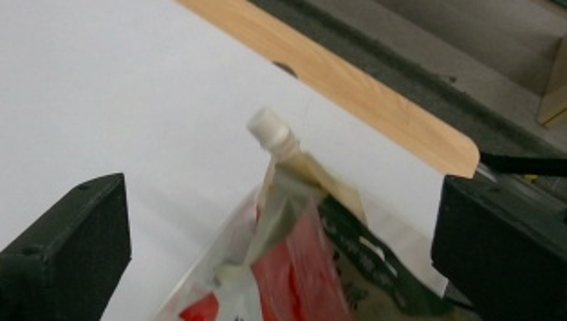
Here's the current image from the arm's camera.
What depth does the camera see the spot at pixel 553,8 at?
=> approx. 121.9 centimeters
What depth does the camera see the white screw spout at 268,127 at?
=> approx. 20.8 centimeters
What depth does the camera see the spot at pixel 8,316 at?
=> approx. 5.7 centimeters
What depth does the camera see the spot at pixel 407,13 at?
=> approx. 158.4 centimeters
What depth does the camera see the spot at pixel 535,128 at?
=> approx. 143.9 centimeters
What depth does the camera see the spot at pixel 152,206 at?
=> approx. 33.0 centimeters
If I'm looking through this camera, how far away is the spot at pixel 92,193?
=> approx. 8.0 centimeters
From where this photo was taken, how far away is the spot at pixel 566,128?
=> approx. 147.8 centimeters
